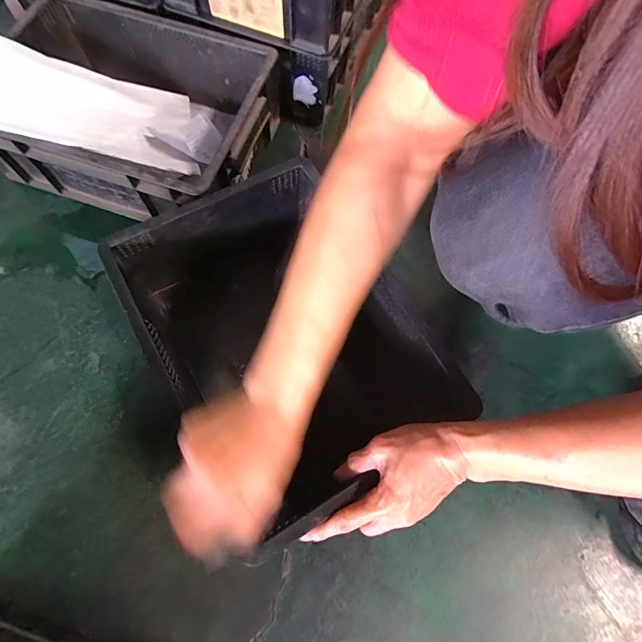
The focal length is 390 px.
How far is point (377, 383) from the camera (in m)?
0.370
